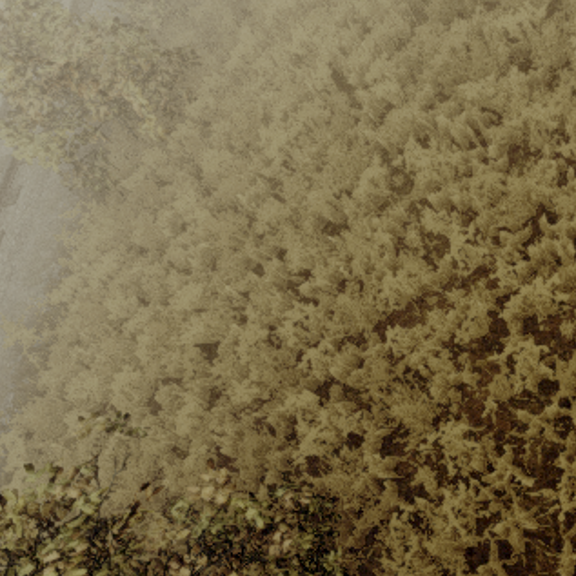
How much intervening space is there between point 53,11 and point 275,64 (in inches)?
138

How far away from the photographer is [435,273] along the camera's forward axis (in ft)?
21.6

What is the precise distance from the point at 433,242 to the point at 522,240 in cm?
116

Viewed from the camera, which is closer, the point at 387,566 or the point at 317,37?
the point at 387,566

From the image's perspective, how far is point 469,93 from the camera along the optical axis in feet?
23.2

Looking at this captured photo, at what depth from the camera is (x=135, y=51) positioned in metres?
10.4

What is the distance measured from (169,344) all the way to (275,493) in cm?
475

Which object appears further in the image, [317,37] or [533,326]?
[317,37]

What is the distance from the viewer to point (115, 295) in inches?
398

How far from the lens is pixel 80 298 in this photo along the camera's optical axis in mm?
11158

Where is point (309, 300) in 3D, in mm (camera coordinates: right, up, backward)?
(360, -186, -8064)

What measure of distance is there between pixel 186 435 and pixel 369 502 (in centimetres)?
351

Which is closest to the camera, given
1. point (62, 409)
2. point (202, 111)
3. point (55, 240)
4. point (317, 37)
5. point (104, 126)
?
point (317, 37)

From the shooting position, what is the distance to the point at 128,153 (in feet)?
40.6

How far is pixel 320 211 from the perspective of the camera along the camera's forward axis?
826 centimetres

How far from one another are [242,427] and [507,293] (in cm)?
386

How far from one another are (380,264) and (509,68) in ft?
10.1

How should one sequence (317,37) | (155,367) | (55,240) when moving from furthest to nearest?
1. (55,240)
2. (317,37)
3. (155,367)

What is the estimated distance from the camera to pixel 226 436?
7.61 metres

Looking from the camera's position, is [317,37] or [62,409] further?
[62,409]

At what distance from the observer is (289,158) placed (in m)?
9.10

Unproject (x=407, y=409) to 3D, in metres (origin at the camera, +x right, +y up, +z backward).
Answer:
(1.29, -1.29, -5.97)

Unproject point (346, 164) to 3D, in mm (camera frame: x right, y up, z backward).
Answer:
(850, 1667, -7977)
